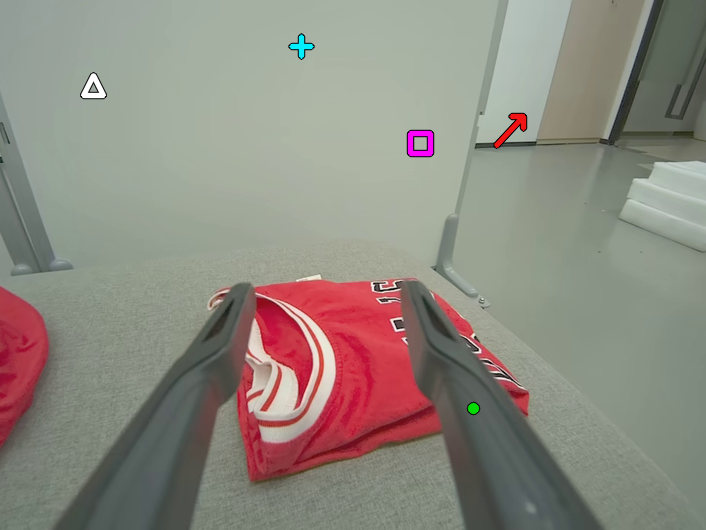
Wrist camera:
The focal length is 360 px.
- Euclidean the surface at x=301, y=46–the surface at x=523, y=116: 346 cm
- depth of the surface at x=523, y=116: 355 cm
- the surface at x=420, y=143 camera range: 89 cm
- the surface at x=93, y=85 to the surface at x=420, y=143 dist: 69 cm
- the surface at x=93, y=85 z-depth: 56 cm
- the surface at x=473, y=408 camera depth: 7 cm
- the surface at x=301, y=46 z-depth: 68 cm
